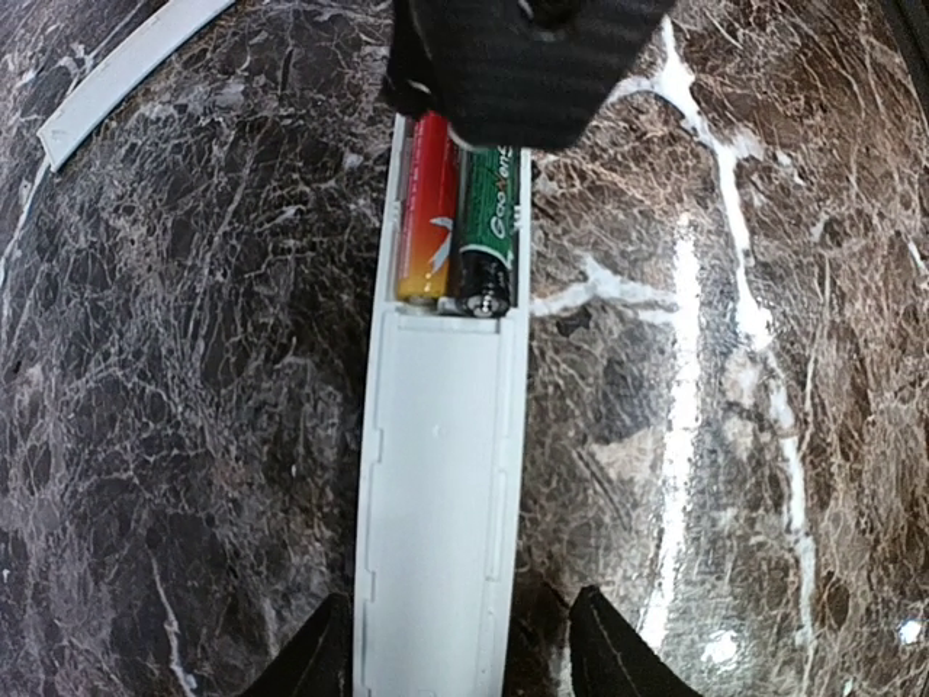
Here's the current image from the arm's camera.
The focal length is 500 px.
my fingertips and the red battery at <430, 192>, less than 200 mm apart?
Yes
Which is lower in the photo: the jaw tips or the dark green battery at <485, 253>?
The jaw tips
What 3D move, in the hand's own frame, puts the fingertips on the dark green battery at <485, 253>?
3 mm to the right, 67 mm up and 25 mm forward
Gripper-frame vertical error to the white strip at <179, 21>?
142 mm up
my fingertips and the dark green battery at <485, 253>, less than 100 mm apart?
Yes
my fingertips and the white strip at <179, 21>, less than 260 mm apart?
Yes
